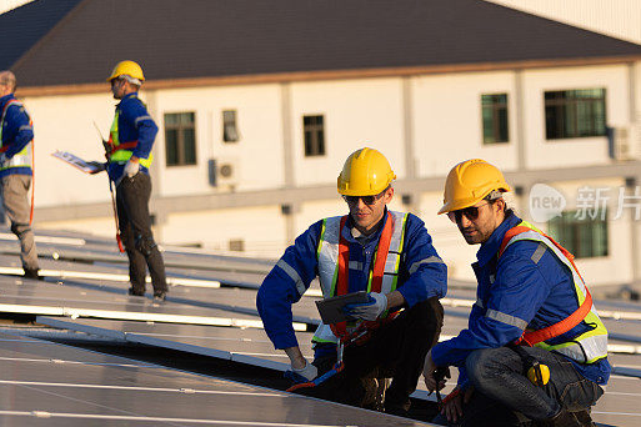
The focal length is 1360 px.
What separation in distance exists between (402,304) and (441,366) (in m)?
0.55

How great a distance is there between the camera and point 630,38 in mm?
46473

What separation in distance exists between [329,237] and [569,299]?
1407 millimetres

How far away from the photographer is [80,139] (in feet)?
119

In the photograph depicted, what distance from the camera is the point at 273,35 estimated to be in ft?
130

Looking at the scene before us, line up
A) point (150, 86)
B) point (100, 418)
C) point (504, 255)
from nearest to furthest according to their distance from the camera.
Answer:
point (100, 418) → point (504, 255) → point (150, 86)

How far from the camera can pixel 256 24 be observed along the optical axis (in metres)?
40.0

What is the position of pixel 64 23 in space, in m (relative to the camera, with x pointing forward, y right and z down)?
(37.57, -7.12, -5.29)

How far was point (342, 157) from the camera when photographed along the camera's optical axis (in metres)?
40.2

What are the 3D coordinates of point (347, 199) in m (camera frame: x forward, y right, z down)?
(7.16, 0.14, -0.08)

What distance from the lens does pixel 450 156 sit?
134 ft

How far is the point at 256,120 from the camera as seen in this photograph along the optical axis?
126 ft

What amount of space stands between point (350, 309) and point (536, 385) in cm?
105

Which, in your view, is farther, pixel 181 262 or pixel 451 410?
pixel 181 262

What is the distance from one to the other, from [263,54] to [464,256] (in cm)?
890

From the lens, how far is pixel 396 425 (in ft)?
19.6

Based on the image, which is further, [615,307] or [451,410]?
[615,307]

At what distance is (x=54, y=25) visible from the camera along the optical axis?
1473 inches

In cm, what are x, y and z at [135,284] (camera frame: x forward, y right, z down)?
(1226, -167, 64)

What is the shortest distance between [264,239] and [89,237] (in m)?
16.4

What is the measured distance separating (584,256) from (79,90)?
17.0 m

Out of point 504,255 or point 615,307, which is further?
point 615,307

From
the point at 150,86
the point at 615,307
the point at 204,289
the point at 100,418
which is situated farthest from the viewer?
the point at 150,86
